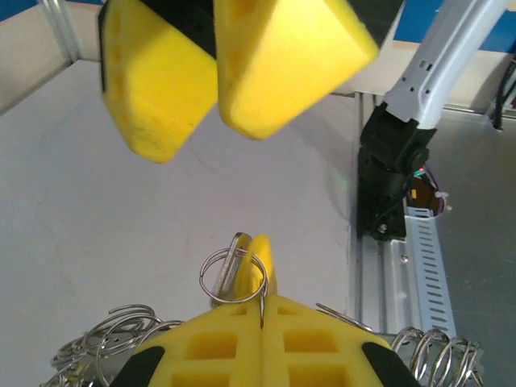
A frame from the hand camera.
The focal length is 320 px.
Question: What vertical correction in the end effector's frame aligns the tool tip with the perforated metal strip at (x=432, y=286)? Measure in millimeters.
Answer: down by 217 millimeters

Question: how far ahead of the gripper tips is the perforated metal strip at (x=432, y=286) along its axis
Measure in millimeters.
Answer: 250 millimeters

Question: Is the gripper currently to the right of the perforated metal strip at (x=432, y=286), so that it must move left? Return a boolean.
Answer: false

